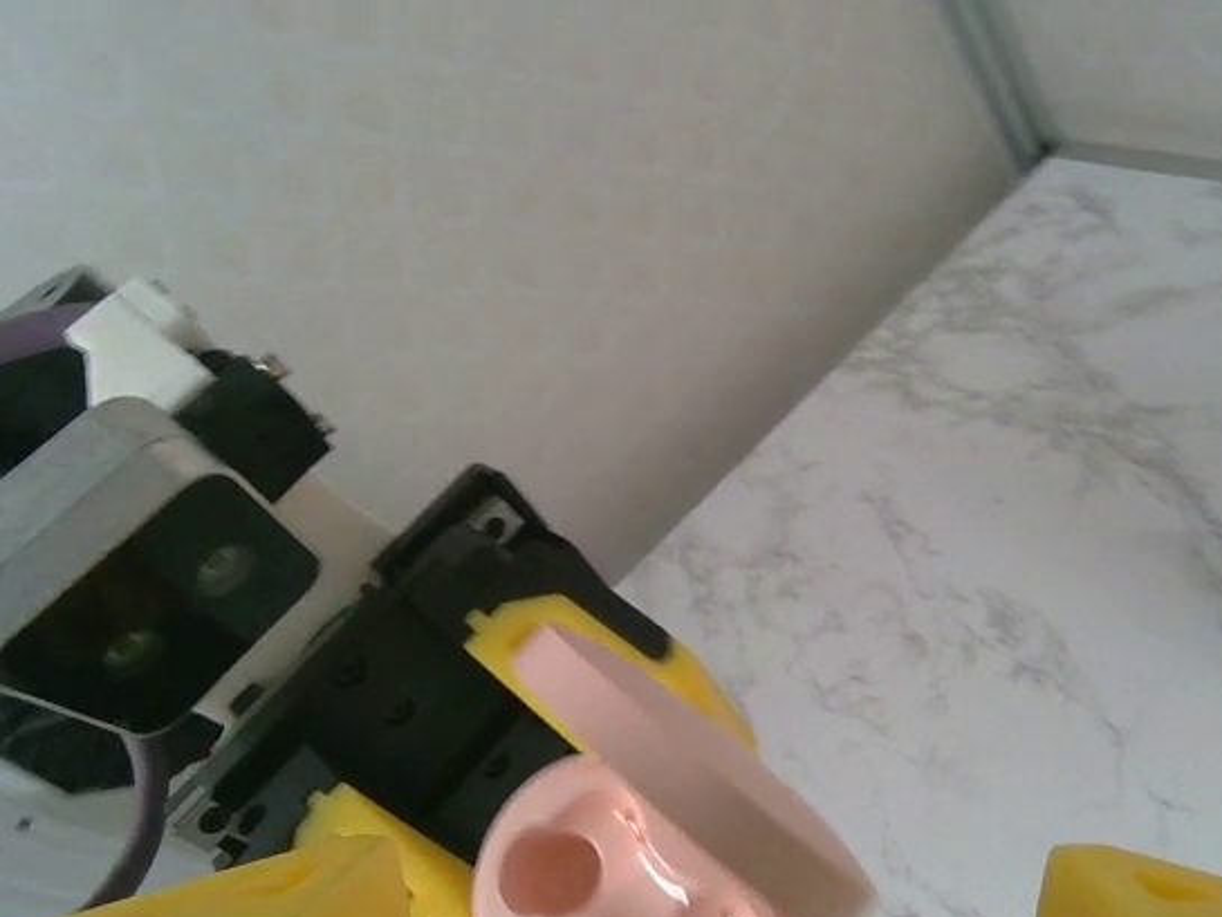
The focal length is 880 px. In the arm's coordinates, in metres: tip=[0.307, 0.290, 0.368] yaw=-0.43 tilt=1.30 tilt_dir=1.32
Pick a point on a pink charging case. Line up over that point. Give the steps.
Pink charging case: pixel (655, 877)
Spot straight below the gripper: (768, 893)
Error right in the picture ≈ -0.030 m
Error up in the picture ≈ 0.016 m
Picture right, in the arm's axes = (cos(yaw), sin(yaw)) = (cos(-0.43), sin(-0.43)) = (0.909, -0.417)
Picture up, in the arm's axes = (-sin(yaw), cos(yaw)) = (0.417, 0.909)
Move = error right * picture right + error up * picture up = -0.030 * (0.909, -0.417) + 0.016 * (0.417, 0.909) = (-0.021, 0.027) m
Goal = tip + move = (0.307, 0.290) + (-0.021, 0.027) = (0.286, 0.317) m
Length of the move = sqrt((-0.021)^2 + 0.027^2) = 0.034 m
Lined up before moving (within 0.02 m)? 0.034 >= 0.02, so no
